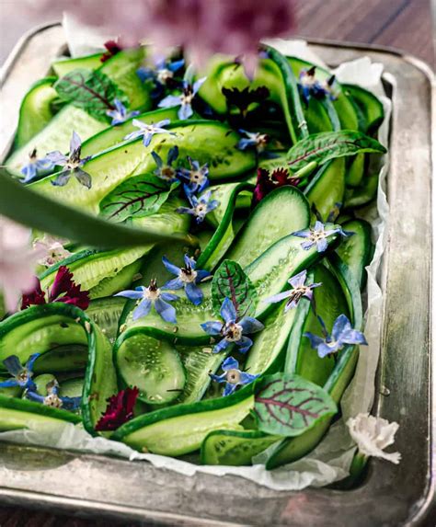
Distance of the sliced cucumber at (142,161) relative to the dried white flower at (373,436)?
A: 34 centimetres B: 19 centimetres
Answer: B
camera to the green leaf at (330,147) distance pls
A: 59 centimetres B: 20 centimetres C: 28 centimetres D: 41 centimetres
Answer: A
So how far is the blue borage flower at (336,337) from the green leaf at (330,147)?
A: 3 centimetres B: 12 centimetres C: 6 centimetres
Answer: B
